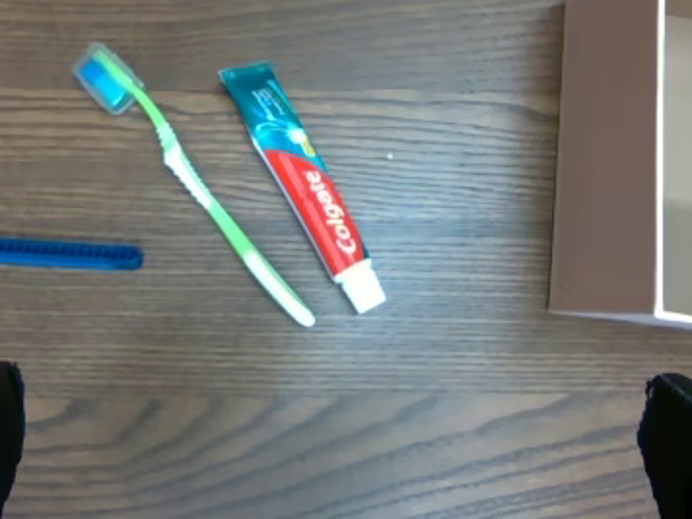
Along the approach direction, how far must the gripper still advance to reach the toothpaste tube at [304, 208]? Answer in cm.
20.9
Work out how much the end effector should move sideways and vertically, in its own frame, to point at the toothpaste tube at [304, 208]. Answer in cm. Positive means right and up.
[-1.6, -8.6]
